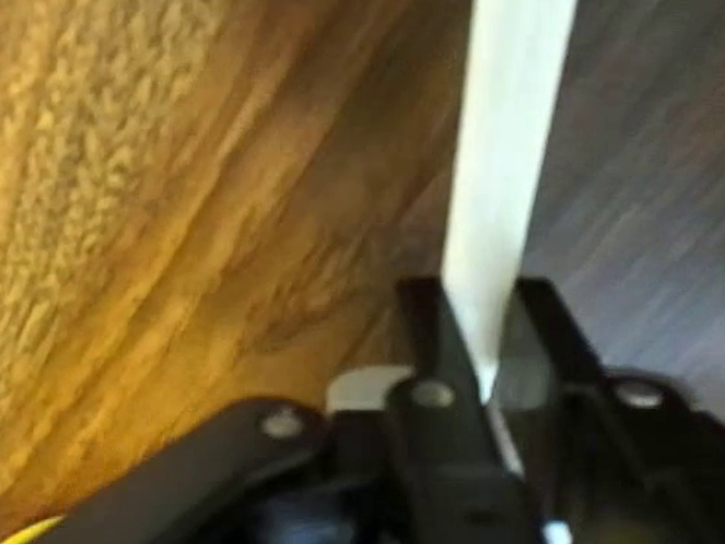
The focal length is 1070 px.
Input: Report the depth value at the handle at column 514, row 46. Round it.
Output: Around 14 centimeters.
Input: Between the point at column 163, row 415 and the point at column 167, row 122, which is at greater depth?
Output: The point at column 163, row 415.
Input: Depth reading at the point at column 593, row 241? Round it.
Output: Around 19 centimeters.
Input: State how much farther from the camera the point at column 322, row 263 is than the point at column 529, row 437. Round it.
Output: Around 4 centimeters.
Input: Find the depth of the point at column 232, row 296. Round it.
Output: Around 20 centimeters.
